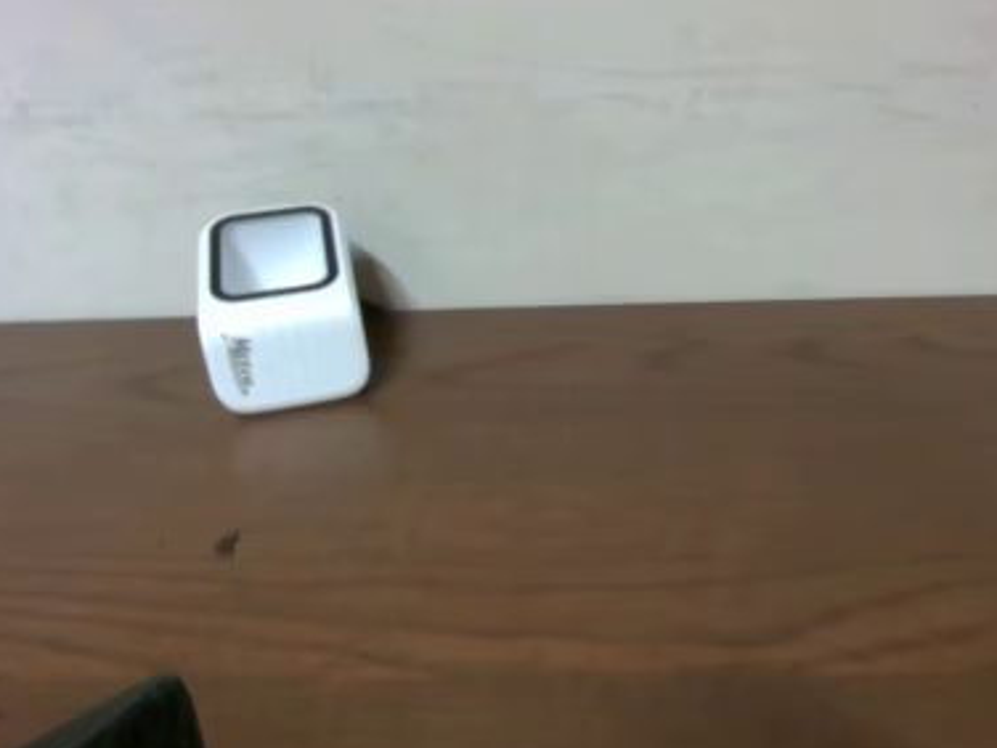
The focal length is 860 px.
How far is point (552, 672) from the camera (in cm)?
31.7
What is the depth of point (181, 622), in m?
0.349
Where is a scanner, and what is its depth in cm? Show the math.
Location: (285, 306)
Edge pixels: (198, 321), (360, 294)
Span in the image = √((360 - 198)² + (321 - 294)²) = 164 px
Real span ≈ 8.7 cm
Distance = focal length · real span / span in the image = 860 · 8.7 / 164 = 45.6 cm
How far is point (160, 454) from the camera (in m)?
0.463
